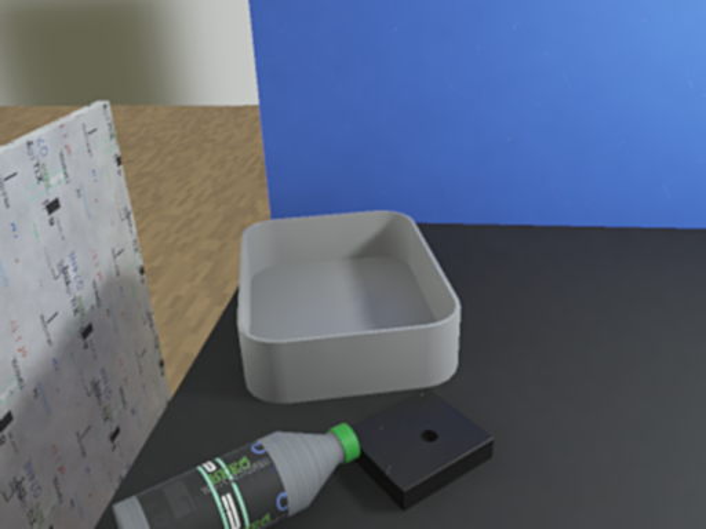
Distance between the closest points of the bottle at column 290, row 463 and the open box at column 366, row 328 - 0.082 meters
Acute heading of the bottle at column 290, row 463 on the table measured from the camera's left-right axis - 33 degrees
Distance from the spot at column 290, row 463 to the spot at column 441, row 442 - 0.137 meters
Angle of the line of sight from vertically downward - 63 degrees
